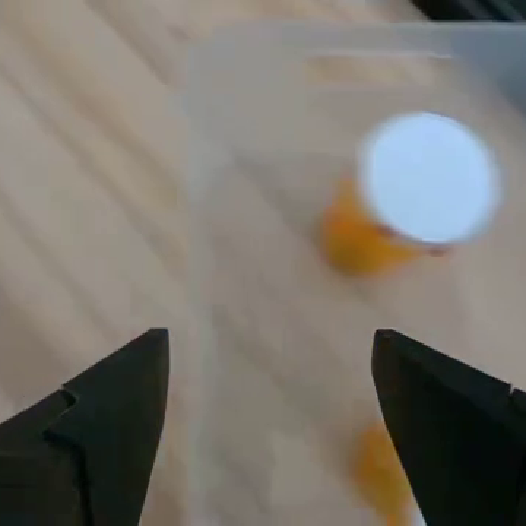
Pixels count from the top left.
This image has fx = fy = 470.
Q1. Estimate depth: the white cap. Answer in meters. Reply in plain English.
A1. Its depth is about 0.154 m.

Q2. the white cap broader than 0.028 m
Return a boolean.
A2. true

